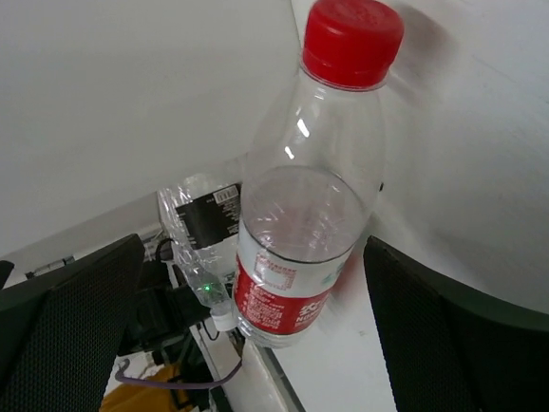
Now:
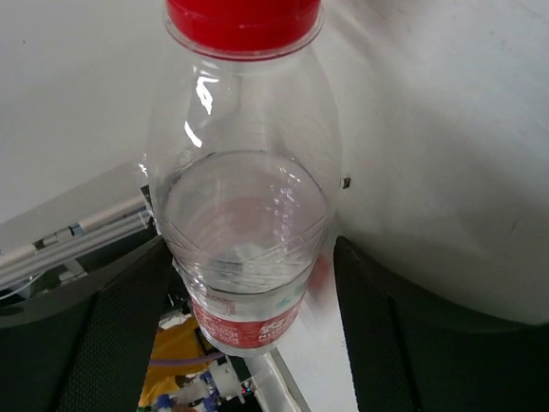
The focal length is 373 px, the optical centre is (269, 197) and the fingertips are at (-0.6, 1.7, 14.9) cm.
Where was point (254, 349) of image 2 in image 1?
[287, 336]
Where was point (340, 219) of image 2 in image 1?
[373, 220]
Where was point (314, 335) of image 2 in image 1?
[331, 336]
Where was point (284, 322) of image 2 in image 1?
[318, 307]
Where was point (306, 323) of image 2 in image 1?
[322, 325]
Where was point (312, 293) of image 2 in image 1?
[333, 293]
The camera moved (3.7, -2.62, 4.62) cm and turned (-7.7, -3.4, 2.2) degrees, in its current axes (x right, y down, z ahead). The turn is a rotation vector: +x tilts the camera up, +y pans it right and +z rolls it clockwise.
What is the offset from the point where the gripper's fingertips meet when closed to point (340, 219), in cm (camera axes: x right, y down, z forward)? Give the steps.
In image 1: (373, 220)
Lens distortion: small
With the camera's turn undone = (373, 220) rotated by (7.7, 3.4, -2.2) degrees = (397, 165)
Shift in x = 397 - 340 = 57 px
Pixels from centre = 397 - 269 = 128 px
Depth = (focal length · move right - pixels from centre · move ahead) / shift = (373 · 3.7 - 128 · 4.62) / 57 = (1380.1 - 591.36) / 57 = 788.74 / 57 = 13.8 cm
Right of the camera = (x - centre x) · depth / focal length = (340 - 269) · 13.8 / 373 = 2.6 cm
Down from the camera = (y - centre y) · depth / focal length = (219 - 197) · 13.8 / 373 = 0.8 cm
Offset = (right, down, depth) - fingertips = (2.6, 0.8, 13.8) - (-0.6, 1.7, 14.9) = (3.2, -0.9, -1.1) cm
Between the fingers? maybe
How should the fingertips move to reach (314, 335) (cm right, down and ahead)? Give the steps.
In image 1: (331, 336)
Lens distortion: small
With the camera's turn undone = (331, 336) rotated by (7.7, 3.4, -2.2) degrees = (355, 280)
Shift in y = 280 - 335 = -55 px
Pixels from centre = 280 - 197 = 83 px
Depth = (focal length · move down - pixels from centre · move ahead) / shift = (373 · (-2.62) - 83 · 4.62) / (-55) = (-977.26 - 383.46) / (-55) = -1360.72 / (-55) = 24.7 cm
Right of the camera = (x - centre x) · depth / focal length = (314 - 269) · 24.7 / 373 = 3.0 cm
Down from the camera = (y - centre y) · depth / focal length = (335 - 197) · 24.7 / 373 = 9.1 cm
Offset = (right, down, depth) - fingertips = (3.0, 9.1, 24.7) - (-0.6, 1.7, 14.9) = (3.6, 7.4, 9.8) cm
Between the fingers? no
